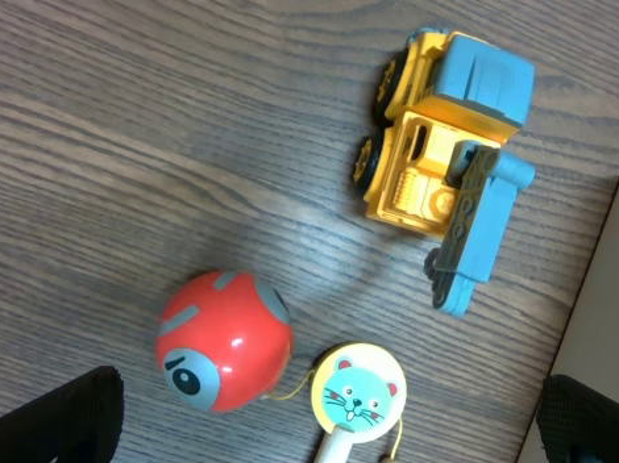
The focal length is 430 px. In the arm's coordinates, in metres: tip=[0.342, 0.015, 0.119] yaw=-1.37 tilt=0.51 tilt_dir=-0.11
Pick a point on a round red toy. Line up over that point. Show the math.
Round red toy: pixel (224, 341)
Going straight down, the gripper lands at: (296, 320)
Gap right in the picture ~ -0.028 m
Gap up in the picture ~ -0.004 m
Picture right, in the arm's axes = (cos(yaw), sin(yaw)) = (cos(-1.37), sin(-1.37)) = (0.199, -0.980)
Picture up, in the arm's axes = (-sin(yaw), cos(yaw)) = (0.980, 0.199)
Move = gap right * picture right + gap up * picture up = -0.028 * (0.199, -0.980) + (-0.004) * (0.980, 0.199) = (-0.009, 0.027) m
New position = tip + move = (0.342, 0.015) + (-0.009, 0.027) = (0.333, 0.042) m
Length of the move = sqrt((-0.009)**2 + 0.027**2) = 0.028 m
Lined up before the move (within 0.02 m)? 0.028 >= 0.02, so no
